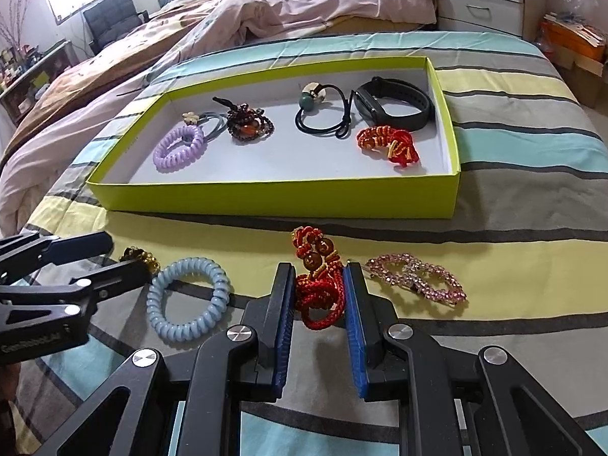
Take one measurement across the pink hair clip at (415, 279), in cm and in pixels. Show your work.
True span ≈ 1.6 cm
Opposite edges: (411, 291), (423, 261)
Apparent span = √((423 - 411)² + (291 - 261)²) = 32 px
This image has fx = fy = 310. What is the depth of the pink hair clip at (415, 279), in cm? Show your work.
Depth = focal length · true span / apparent span = 310 · 1.6 / 32 = 15.5 cm
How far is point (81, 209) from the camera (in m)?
0.248
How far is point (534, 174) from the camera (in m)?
0.167
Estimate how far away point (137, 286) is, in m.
0.168
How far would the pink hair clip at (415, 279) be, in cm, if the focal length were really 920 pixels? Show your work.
Depth = focal length · true span / apparent span = 920 · 1.6 / 32 = 46.0 cm
